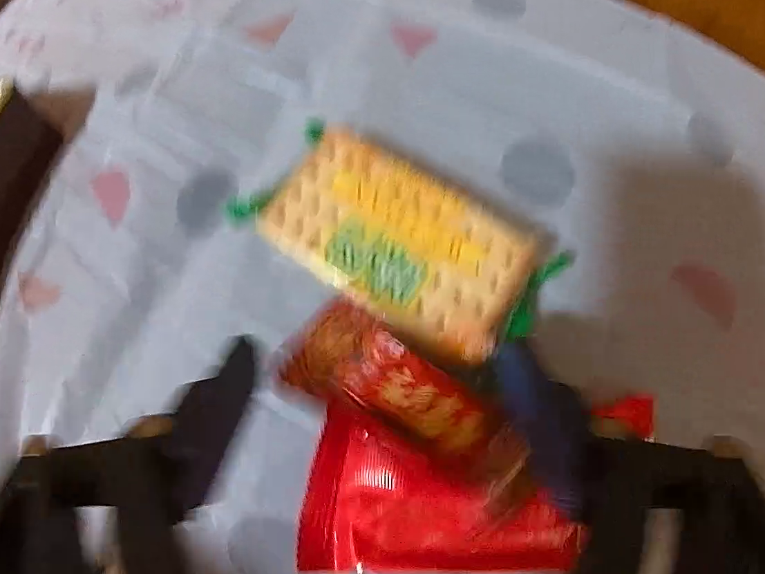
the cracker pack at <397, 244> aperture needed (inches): 1.9
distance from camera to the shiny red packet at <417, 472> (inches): 4.2
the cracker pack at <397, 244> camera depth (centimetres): 13.3
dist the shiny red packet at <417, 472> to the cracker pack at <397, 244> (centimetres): 7.0
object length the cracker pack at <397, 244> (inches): 3.8
